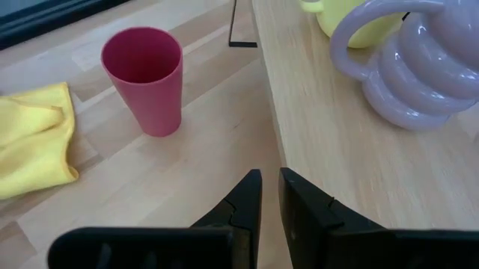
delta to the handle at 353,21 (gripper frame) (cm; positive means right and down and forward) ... [+7.1, -7.5, +9.7]
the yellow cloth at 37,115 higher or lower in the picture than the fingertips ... higher
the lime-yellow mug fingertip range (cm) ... 20.8
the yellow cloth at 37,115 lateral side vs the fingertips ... left
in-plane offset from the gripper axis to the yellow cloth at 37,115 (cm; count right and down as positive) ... [-27.9, +2.5]
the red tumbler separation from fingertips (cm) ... 24.0
